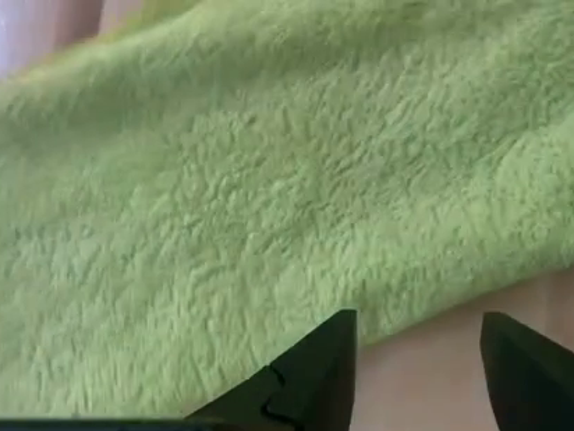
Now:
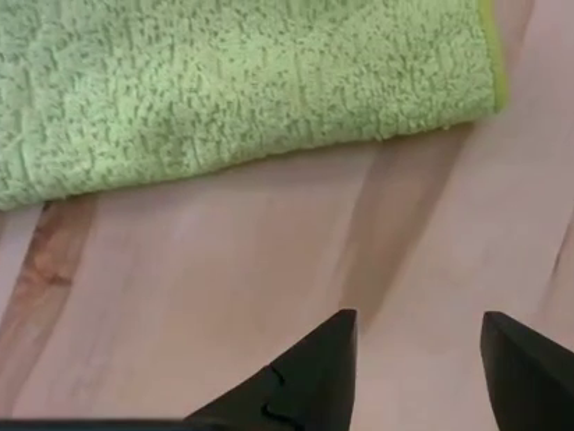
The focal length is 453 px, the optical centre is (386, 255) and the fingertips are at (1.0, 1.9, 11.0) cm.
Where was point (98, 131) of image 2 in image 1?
[305, 316]
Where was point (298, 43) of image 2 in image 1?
[462, 194]
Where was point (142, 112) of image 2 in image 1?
[340, 292]
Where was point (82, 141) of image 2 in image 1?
[293, 327]
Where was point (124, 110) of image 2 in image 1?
[323, 293]
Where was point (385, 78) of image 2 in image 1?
[558, 213]
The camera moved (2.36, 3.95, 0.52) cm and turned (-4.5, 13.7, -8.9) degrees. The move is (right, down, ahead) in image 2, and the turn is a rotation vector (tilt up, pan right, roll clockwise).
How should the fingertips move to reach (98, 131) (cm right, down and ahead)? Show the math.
Match in image 1: (305, 316)
Lens distortion: small
With the camera's turn undone = (305, 316) rotated by (4.5, -13.7, 8.9) degrees = (181, 260)
Disparity in y = 260 - 131 = 129 px
Pixels from centre = 260 - 255 = 5 px
Depth = (focal length * move down - pixels from centre * move ahead) / disparity = (453 * 3.95 - 5 * 0.52) / 129 = (1789.35 - 2.6) / 129 = 1786.75 / 129 = 13.9 cm
Right of the camera: about -9.0 cm
Down from the camera: about -3.8 cm
From the fingertips = (right, down, depth) - fingertips = (-9.0, -3.8, 13.9) - (1.0, 1.9, 11.0) = (-10.0, -5.7, 2.9) cm
Between the fingers? no
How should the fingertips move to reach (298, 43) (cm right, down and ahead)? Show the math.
Match in image 1: (462, 194)
Lens distortion: small
With the camera's turn undone = (462, 194) rotated by (4.5, -13.7, 8.9) degrees = (365, 163)
Disparity in y = 163 - 43 = 120 px
Pixels from centre = 163 - 255 = -92 px
Depth = (focal length * move down - pixels from centre * move ahead) / disparity = (453 * 3.95 - (-92) * 0.52) / 120 = (1789.35 - (-47.84)) / 120 = 1837.19 / 120 = 15.3 cm
Right of the camera = (x - centre x) * depth / focal length = (298 - 386) * 15.3 / 453 = -3.0 cm
Down from the camera = (y - centre y) * depth / focal length = (43 - 255) * 15.3 / 453 = -7.2 cm
From the fingertips = (right, down, depth) - fingertips = (-3.0, -7.2, 15.3) - (1.0, 1.9, 11.0) = (-4.0, -9.1, 4.3) cm
Between the fingers? no
